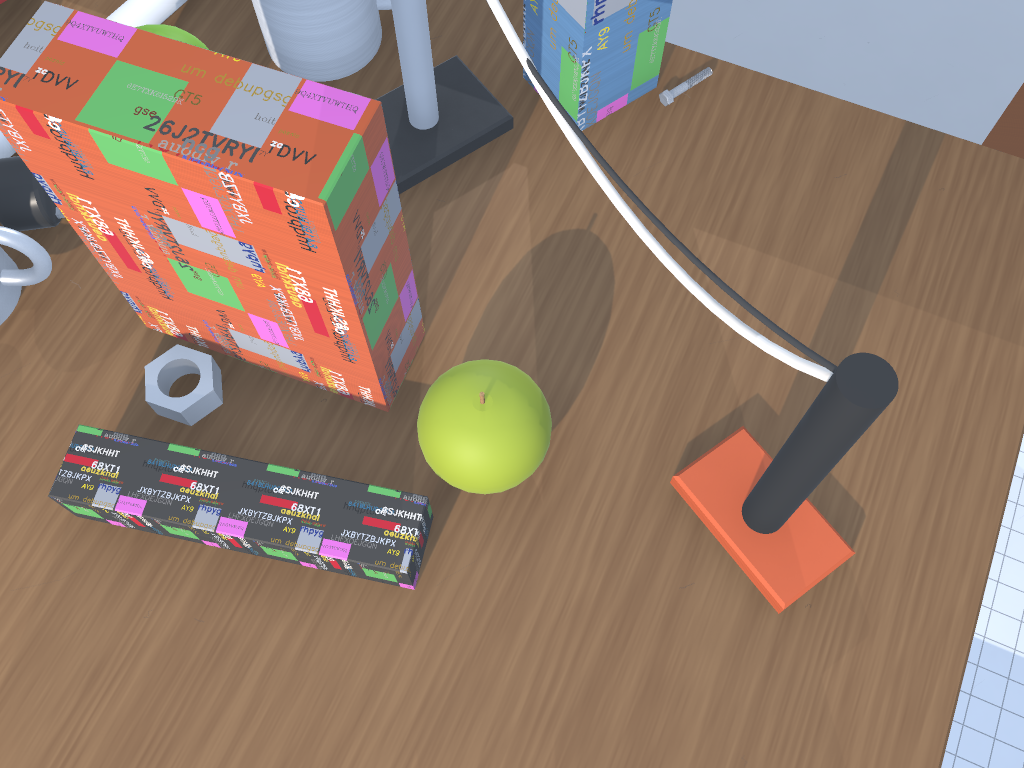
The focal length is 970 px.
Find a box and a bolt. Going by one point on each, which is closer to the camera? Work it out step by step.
Box: at (245, 505), depth ~ 50.8 cm
Bolt: at (684, 86), depth ~ 66.2 cm
Compare the depths: 50.8 < 66.2
Answer: box
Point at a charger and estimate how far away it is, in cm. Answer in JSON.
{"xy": [24, 198], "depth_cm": 59.2}
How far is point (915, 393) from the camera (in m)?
0.57
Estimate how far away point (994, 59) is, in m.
1.00
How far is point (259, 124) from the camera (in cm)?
39.7
